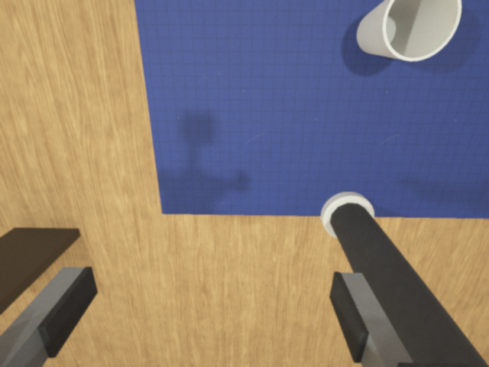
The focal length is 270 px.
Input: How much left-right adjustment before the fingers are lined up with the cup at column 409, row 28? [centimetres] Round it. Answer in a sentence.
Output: The lateral shift required before the jaws line up with the cup at column 409, row 28 is 23 centimetres to the right.
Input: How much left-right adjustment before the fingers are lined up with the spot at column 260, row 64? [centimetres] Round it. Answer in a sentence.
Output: The lateral shift required before the jaws line up with the spot at column 260, row 64 is 4 centimetres to the right.
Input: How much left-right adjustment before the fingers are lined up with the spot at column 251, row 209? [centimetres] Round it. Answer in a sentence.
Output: The lateral shift required before the jaws line up with the spot at column 251, row 209 is 3 centimetres to the right.
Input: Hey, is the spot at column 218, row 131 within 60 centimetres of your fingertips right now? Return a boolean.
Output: true
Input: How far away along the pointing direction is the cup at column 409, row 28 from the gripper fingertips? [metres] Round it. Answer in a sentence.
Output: The remaining forward travel before the fingers are even with the cup at column 409, row 28 is 0.32 metres.
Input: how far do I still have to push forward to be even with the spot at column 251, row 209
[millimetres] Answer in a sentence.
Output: In the pointing direction, the distance still to close between the jaws and the spot at column 251, row 209 is 361 millimetres.
